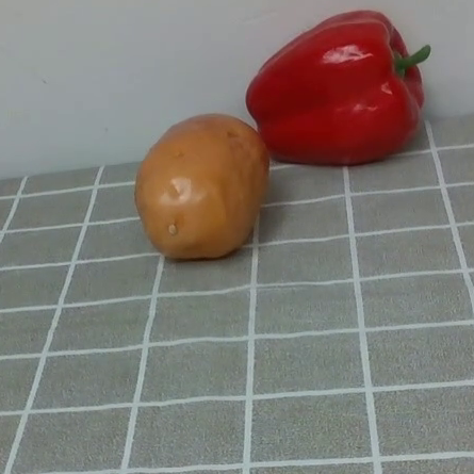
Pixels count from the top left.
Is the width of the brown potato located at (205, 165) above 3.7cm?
yes
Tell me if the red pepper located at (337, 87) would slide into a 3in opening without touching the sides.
no
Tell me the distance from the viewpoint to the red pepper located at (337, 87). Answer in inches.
Maybe 19.3in.
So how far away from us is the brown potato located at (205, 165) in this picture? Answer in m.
The brown potato located at (205, 165) sits about 0.444m away.
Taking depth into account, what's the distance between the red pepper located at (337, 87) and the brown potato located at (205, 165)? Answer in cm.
That's roughly 9.6cm.
